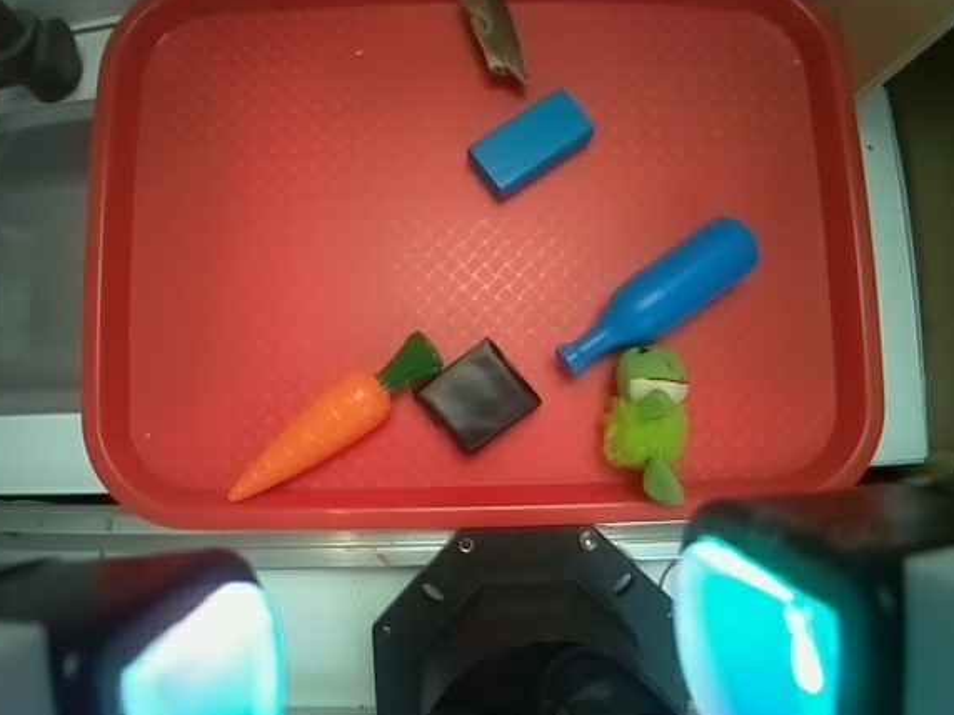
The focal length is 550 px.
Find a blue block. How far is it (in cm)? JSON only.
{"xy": [531, 142], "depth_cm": 27.9}
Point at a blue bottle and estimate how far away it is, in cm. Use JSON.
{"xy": [661, 295], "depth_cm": 26.4}
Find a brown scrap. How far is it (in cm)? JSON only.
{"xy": [496, 30], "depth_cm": 28.4}
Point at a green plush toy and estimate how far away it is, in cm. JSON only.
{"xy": [647, 417], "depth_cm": 25.0}
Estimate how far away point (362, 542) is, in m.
0.274
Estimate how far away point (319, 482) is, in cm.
27.8
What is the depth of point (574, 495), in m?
0.269
